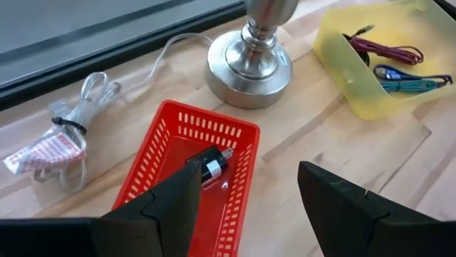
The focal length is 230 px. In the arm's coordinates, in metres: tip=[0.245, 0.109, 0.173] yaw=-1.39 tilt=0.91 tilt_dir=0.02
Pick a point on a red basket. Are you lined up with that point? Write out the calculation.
Red basket: at (189, 128)
Going straight down, the gripper lands at: (208, 225)
Error right in the picture ≈ -0.032 m
Error up in the picture ≈ 0.099 m
Picture right, in the arm's axes = (cos(yaw), sin(yaw)) = (cos(-1.39), sin(-1.39)) = (0.180, -0.984)
Picture up, in the arm's axes = (-sin(yaw), cos(yaw)) = (0.984, 0.180)
Move = error right · picture right + error up · picture up = -0.032 · (0.180, -0.984) + 0.099 · (0.984, 0.180) = (0.092, 0.049) m
Target = tip + move = (0.245, 0.109) + (0.092, 0.049) = (0.337, 0.158) m
Length of the move = √(0.092² + 0.049²) = 0.104 m
Lined up (within 0.02 m)? 0.104 ≥ 0.02, so no
